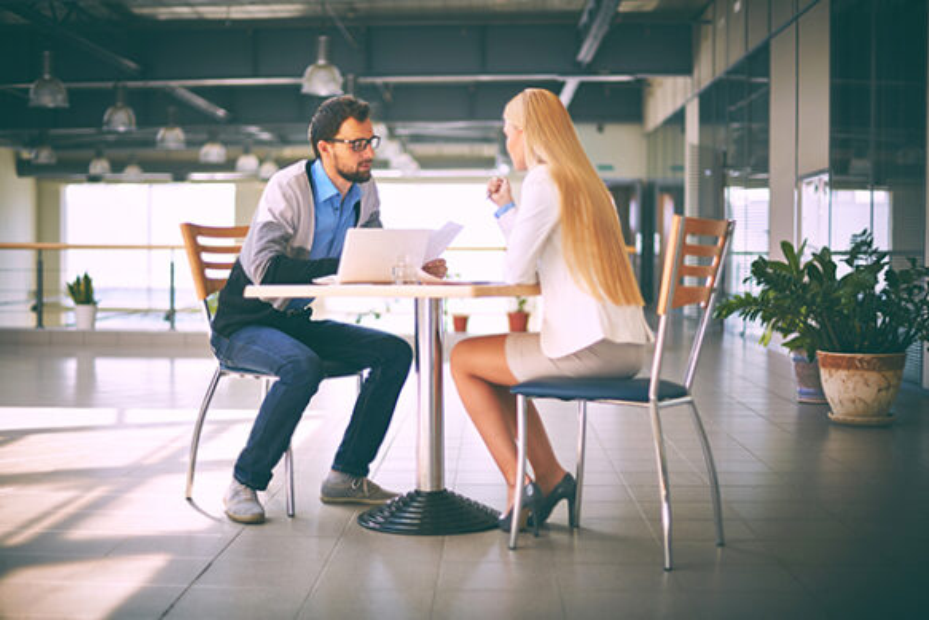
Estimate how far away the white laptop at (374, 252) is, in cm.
248.2
